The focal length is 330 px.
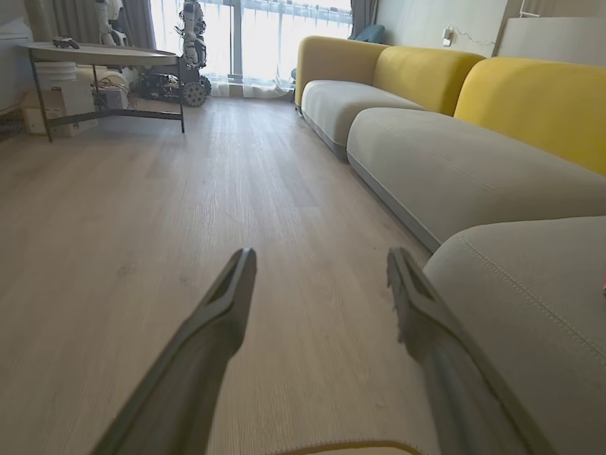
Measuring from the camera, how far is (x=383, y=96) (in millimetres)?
1949

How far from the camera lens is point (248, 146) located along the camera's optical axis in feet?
6.643

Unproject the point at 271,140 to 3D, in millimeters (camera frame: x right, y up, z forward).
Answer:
(-203, 575, 2202)

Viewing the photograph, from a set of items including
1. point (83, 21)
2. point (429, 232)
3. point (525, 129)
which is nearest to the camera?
point (429, 232)

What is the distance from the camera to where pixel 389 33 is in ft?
10.292

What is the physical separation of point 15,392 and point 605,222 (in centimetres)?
115.8

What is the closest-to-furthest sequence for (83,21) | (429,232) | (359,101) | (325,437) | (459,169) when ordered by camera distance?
(325,437) → (459,169) → (429,232) → (359,101) → (83,21)

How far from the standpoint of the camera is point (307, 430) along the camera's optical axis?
1.956ft

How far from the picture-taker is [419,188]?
1090mm

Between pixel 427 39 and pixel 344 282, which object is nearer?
pixel 344 282

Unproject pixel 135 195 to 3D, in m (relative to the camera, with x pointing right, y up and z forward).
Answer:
(-0.654, 0.126, 1.359)

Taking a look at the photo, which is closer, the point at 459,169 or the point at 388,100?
the point at 459,169

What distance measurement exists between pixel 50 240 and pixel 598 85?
184.6 cm

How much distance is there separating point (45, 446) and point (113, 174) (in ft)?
3.952

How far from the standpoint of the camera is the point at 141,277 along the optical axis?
3.069ft

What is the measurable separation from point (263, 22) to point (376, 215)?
9.876 feet

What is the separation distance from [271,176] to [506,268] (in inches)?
49.98

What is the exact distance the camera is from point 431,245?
1075mm

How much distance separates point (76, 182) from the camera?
142.9 centimetres

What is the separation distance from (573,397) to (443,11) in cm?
272.4

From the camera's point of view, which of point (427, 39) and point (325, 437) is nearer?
point (325, 437)

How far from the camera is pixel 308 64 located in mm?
2746

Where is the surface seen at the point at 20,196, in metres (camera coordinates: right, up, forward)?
(-1.047, 0.116, 1.289)
